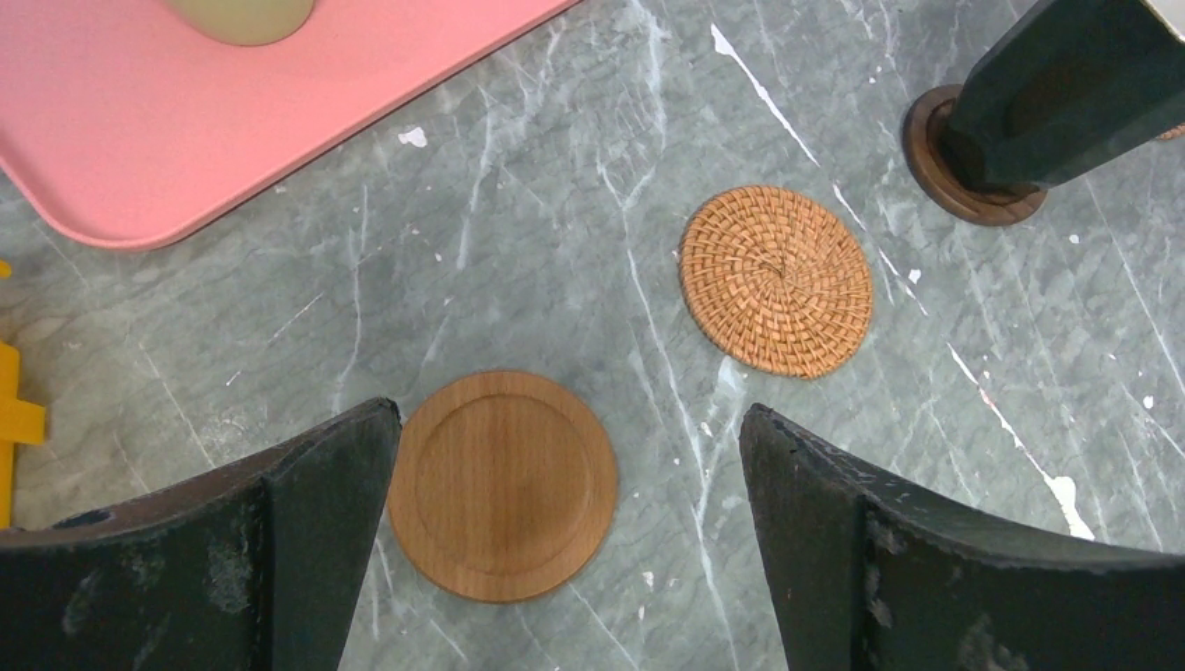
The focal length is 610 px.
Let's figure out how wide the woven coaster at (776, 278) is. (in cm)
Around 9.8 centimetres across.
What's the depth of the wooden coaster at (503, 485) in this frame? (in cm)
23.8 centimetres.
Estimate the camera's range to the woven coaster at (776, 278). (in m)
Around 0.289 metres.
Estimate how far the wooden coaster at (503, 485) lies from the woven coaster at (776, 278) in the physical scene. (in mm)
159 millimetres or so.
